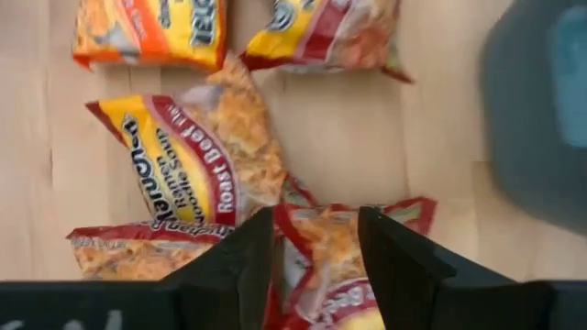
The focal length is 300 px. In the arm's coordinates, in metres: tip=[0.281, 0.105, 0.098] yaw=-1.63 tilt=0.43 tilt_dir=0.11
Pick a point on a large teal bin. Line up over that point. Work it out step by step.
Large teal bin: at (542, 109)
Going straight down, the gripper lands at: (319, 207)
Offset right in the picture ≈ 0.139 m
Offset up in the picture ≈ 0.059 m
Picture right, in the arm's axes = (cos(yaw), sin(yaw)) = (cos(-1.63), sin(-1.63)) = (-0.059, -0.998)
Picture up, in the arm's axes = (-sin(yaw), cos(yaw)) = (0.998, -0.059)
Move = offset right · picture right + offset up · picture up = 0.139 · (-0.059, -0.998) + 0.059 · (0.998, -0.059) = (0.051, -0.142) m
Target = tip + move = (0.281, 0.105) + (0.051, -0.142) = (0.332, -0.037) m
Length of the move = √(0.051² + (-0.142)²) = 0.151 m
Already lined up (within 0.02 m)? 0.151 ≥ 0.02, so no
